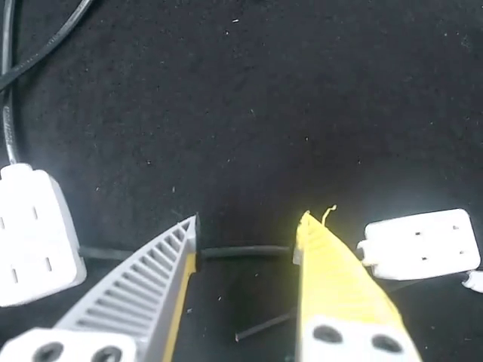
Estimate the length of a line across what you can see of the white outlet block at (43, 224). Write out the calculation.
Physical span ≈ 5.3 cm
Opposite edges: (43, 171), (43, 296)
Span in the image = 296 - 171 = 125 px
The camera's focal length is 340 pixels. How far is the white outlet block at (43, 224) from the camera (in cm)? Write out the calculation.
Depth = focal length * physical span / span in the image = 340 * 5.3 / 125 = 14.4 cm
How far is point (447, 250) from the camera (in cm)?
16.7
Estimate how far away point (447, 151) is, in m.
0.212
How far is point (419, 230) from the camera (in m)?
0.170
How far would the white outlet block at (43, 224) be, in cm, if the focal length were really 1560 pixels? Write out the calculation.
Depth = focal length * physical span / span in the image = 1560 * 5.3 / 125 = 66.1 cm
